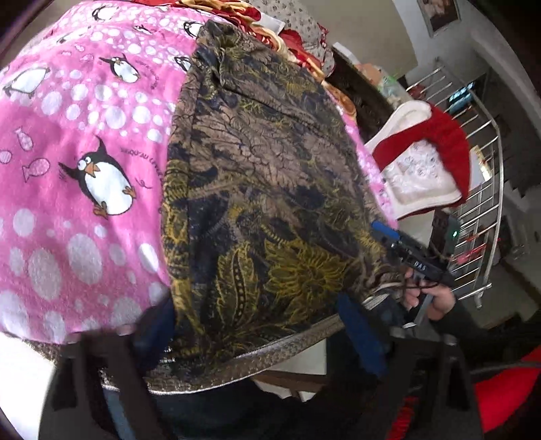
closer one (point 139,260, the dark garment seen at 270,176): Point 139,260
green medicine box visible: No
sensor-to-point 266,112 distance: 26 centimeters
